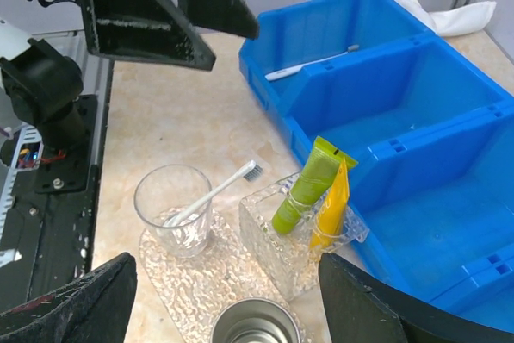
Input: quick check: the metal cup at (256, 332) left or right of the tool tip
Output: Right
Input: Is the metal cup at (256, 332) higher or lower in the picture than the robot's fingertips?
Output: Lower
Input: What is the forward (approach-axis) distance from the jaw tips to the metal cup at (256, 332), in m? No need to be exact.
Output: 0.06 m
